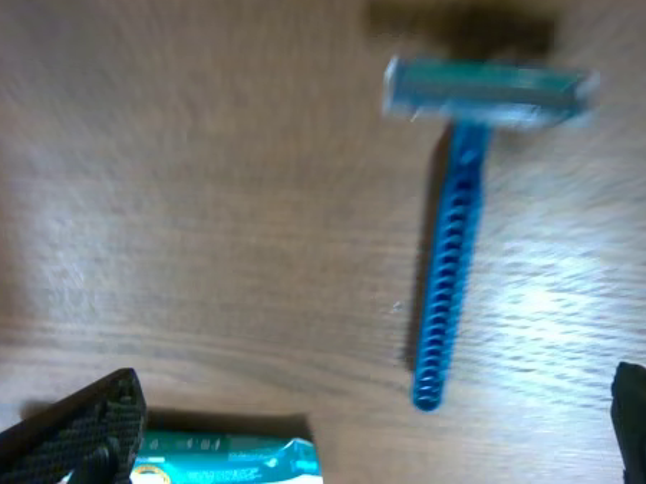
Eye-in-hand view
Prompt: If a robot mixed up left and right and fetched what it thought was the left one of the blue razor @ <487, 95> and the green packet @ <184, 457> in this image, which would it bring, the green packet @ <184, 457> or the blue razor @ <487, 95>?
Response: The blue razor

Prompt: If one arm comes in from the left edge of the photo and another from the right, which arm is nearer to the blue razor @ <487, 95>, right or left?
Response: Right

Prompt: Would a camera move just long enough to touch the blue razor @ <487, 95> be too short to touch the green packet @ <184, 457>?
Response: Yes

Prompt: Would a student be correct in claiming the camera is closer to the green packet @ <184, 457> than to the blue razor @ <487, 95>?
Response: No

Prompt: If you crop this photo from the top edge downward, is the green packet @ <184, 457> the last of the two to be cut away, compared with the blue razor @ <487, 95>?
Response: Yes

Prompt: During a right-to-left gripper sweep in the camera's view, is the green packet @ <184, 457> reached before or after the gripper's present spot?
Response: After

